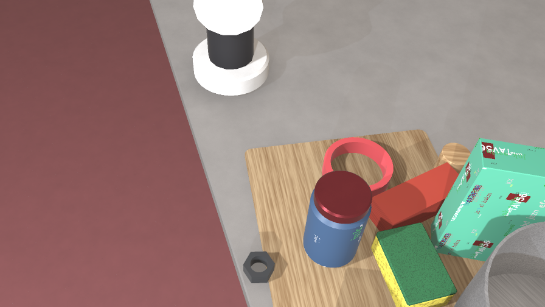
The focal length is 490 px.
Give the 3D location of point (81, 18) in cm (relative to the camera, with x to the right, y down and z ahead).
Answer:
(-93.6, -65.9, 240.7)

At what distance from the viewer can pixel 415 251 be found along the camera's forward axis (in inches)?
22.34

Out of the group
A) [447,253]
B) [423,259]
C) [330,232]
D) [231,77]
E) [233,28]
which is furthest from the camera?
[231,77]

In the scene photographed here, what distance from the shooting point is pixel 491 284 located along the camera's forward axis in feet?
1.911

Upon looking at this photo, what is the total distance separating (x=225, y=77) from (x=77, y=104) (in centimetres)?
149.2

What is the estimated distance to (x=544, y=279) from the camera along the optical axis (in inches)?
23.20

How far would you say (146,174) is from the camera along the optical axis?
6.008ft

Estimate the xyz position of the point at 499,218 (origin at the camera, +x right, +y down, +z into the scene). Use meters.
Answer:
(0.246, 0.070, 0.534)

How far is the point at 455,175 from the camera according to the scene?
2.098 ft

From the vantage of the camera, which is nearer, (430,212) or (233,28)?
(430,212)

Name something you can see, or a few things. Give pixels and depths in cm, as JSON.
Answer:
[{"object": "nut", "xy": [261, 259], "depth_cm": 58.5}, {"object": "box", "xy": [491, 199], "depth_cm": 51.2}, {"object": "sponge", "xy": [412, 267], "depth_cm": 55.5}, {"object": "block", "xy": [413, 199], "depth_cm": 61.2}]

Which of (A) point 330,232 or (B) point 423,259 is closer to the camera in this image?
(A) point 330,232

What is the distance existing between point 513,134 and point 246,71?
0.417m

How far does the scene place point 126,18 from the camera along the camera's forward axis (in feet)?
7.944

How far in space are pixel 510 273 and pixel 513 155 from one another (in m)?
0.183

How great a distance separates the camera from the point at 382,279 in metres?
0.586

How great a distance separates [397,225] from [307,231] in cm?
11.6

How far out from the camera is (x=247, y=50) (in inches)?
29.46
